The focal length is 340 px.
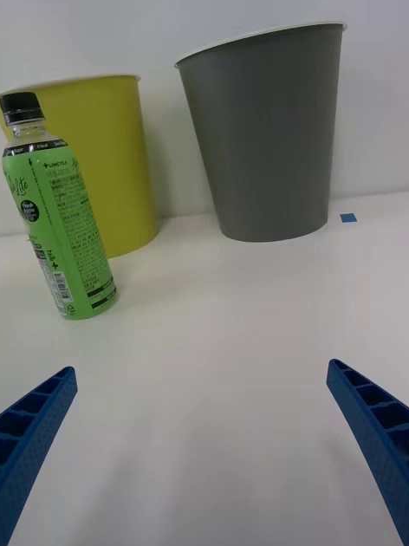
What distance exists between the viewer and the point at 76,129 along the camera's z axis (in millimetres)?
409

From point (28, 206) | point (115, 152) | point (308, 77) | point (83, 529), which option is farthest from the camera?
point (115, 152)

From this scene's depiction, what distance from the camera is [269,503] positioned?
15.7cm

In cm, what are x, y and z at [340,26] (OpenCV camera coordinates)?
(14.5, -26.2, 35.9)

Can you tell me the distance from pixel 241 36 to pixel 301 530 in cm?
39.7

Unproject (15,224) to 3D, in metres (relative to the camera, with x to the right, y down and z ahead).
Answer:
(-0.407, -0.104, 0.724)

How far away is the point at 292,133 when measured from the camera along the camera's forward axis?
1.266ft

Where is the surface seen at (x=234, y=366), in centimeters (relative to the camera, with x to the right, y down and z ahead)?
(2.2, 6.8, 24.6)

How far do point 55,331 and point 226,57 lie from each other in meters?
0.330

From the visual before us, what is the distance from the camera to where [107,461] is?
191 mm

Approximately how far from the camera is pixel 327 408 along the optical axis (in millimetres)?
200

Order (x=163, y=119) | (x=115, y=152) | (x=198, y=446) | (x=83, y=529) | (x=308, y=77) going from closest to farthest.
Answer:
1. (x=83, y=529)
2. (x=198, y=446)
3. (x=308, y=77)
4. (x=115, y=152)
5. (x=163, y=119)

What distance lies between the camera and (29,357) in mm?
298

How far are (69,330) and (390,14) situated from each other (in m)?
0.570

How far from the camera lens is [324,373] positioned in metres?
0.225

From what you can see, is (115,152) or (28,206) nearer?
(28,206)

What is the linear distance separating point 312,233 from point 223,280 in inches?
6.31

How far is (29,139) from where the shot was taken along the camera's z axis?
0.279 m

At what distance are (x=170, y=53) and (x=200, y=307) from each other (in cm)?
42.1

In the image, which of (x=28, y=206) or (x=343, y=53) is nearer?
(x=28, y=206)

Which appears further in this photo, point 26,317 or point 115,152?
point 115,152

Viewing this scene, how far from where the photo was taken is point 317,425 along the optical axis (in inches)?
7.51

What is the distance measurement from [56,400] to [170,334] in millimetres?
172
